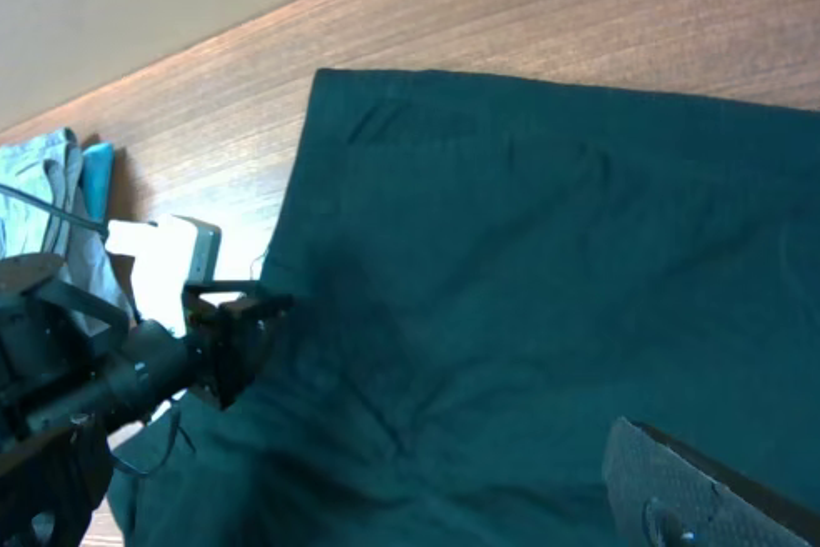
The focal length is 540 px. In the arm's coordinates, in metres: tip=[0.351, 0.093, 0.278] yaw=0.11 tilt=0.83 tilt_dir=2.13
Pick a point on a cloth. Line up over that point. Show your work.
Cloth: pixel (579, 230)
Going straight down, the gripper lands at: (551, 419)
Gap right in the image: about 0.030 m
Gap up in the image: about 0.121 m
Image right, in the arm's axes = (cos(yaw), sin(yaw)) = (cos(0.11), sin(0.11)) = (0.994, 0.110)
Image up, in the arm's axes = (-sin(yaw), cos(yaw)) = (-0.110, 0.994)
Move = gap right * image right + gap up * image up = 0.030 * (0.994, 0.110) + 0.121 * (-0.110, 0.994) = (0.017, 0.124) m
New position = tip + move = (0.351, 0.093) + (0.017, 0.124) = (0.368, 0.217) m
Length of the move = sqrt(0.017^2 + 0.124^2) = 0.125 m
Lined up before the move (within 0.02 m)? 0.125 >= 0.02, so no
